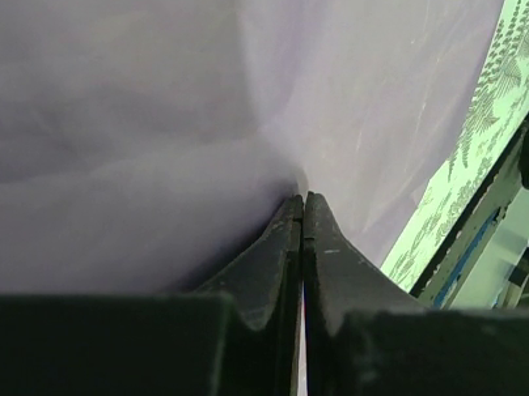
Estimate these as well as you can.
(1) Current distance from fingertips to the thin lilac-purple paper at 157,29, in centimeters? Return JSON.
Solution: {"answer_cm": 7.8}
